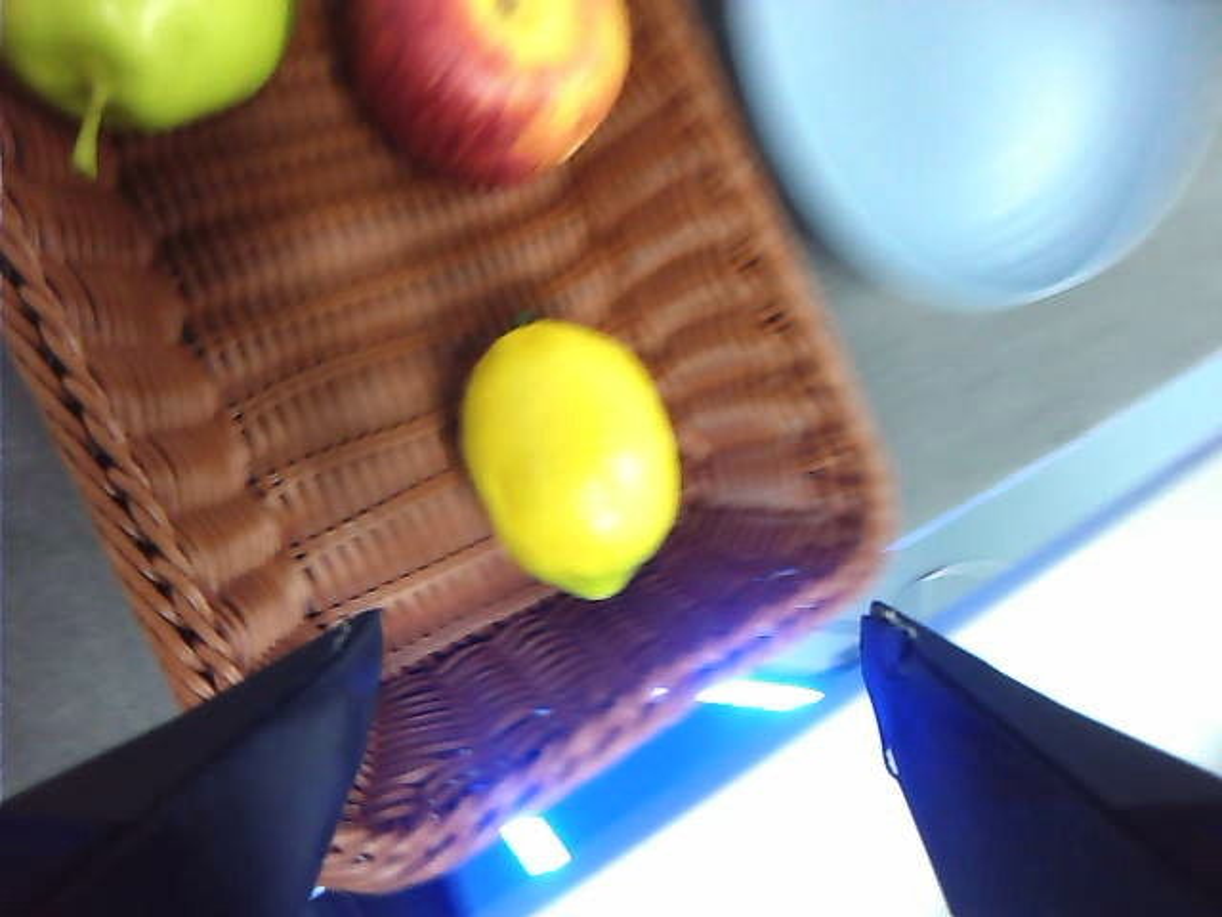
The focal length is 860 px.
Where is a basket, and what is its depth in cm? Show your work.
Pixel: (308, 383)
Opposite edges: (96, 525), (791, 237)
Size in the image = sqrt((791 - 96)**2 + (525 - 237)**2) = 752 px
True size ~ 20.0 cm
Distance = focal length * true size / size in the image = 860 * 20.0 / 752 = 22.9 cm
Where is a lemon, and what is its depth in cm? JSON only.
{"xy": [569, 457], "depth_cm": 22.6}
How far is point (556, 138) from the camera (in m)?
0.237
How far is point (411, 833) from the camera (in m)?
0.196
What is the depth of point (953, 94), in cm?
38.1
